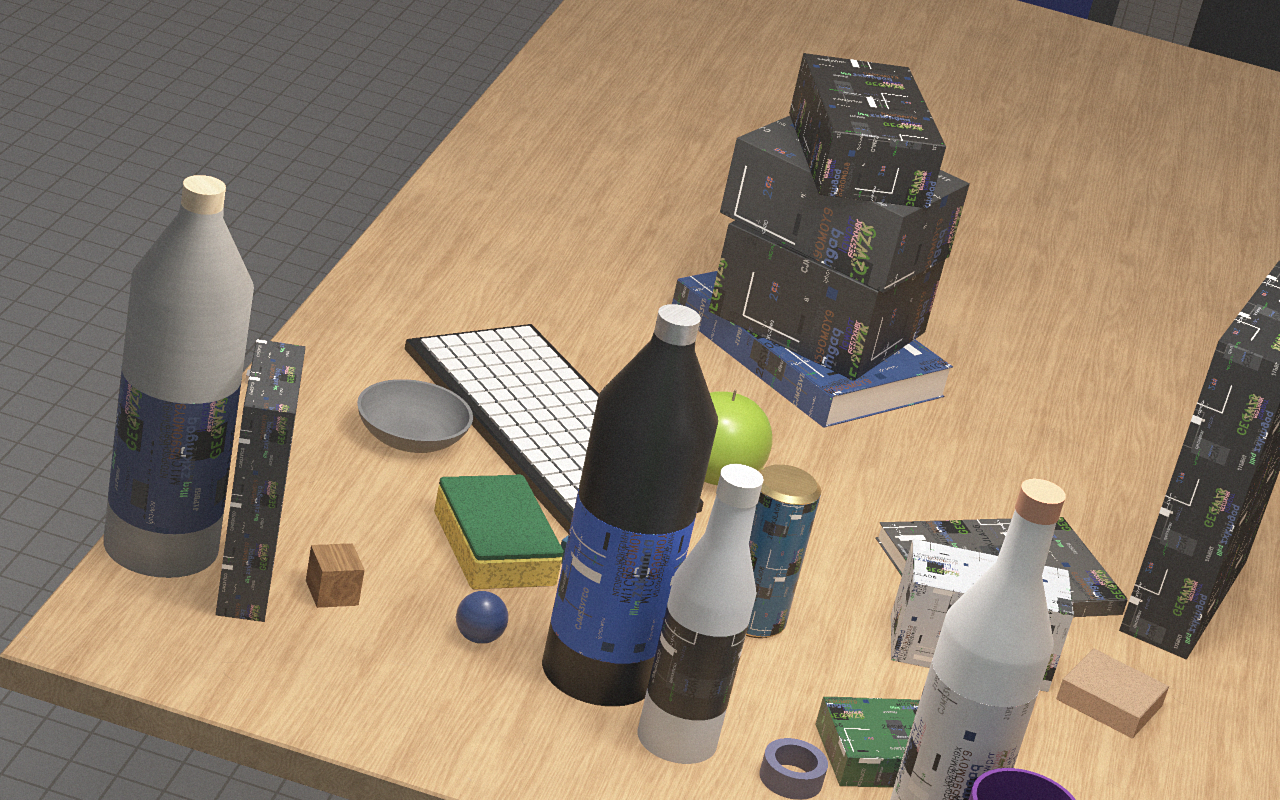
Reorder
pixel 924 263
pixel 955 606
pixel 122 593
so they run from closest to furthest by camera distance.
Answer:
pixel 955 606 → pixel 122 593 → pixel 924 263

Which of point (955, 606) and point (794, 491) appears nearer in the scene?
point (955, 606)

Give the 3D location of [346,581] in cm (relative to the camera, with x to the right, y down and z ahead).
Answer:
(-22.2, 13.7, 200.5)

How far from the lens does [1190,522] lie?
2127 mm

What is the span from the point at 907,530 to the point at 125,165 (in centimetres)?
199.0

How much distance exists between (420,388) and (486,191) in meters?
0.453

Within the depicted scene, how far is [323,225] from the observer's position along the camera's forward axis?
12.669ft

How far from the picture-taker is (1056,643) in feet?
6.805

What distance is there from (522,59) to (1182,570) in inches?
44.81

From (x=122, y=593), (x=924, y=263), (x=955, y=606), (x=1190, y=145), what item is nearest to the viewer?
(x=955, y=606)

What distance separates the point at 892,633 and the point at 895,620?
0.011 metres

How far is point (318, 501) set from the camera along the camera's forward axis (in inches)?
84.03

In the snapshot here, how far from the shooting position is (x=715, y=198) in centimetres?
276.5

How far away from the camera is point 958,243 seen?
2.783 m

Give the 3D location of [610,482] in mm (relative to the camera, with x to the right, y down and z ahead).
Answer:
(-21, 59, 1883)

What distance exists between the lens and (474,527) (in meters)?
2.082

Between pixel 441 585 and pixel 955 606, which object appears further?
pixel 441 585

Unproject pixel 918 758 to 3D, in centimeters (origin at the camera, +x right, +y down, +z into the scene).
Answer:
(19.4, 25.0, 184.9)

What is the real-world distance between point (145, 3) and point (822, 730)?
9.105 feet

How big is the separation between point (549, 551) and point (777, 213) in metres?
0.477

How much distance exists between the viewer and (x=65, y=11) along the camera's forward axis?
14.224 feet

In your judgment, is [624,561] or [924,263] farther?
[924,263]

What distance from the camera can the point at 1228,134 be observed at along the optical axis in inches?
125.72
